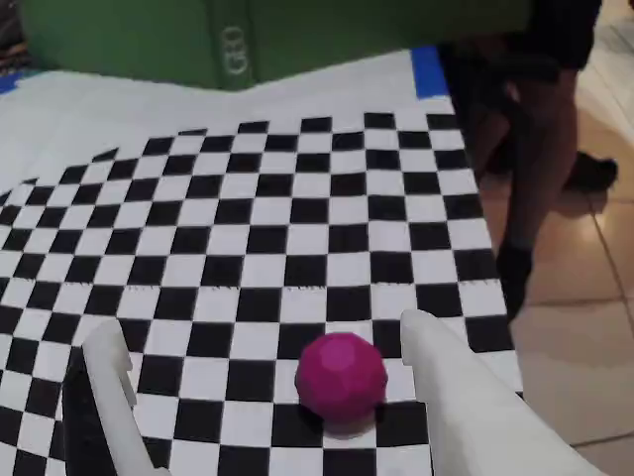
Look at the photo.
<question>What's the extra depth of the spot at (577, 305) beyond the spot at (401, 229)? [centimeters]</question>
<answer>approx. 90.6 centimetres</answer>
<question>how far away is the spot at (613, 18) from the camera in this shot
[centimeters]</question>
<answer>approx. 256.1 centimetres</answer>
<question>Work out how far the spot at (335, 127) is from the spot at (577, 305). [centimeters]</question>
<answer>approx. 102.4 centimetres</answer>
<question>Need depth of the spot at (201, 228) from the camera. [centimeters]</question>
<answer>approx. 27.4 centimetres</answer>
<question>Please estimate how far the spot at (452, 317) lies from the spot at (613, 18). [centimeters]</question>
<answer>approx. 302.4 centimetres</answer>
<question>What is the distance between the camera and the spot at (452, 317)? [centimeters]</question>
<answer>approx. 23.4 centimetres</answer>
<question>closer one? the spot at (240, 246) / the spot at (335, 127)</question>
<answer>the spot at (240, 246)</answer>
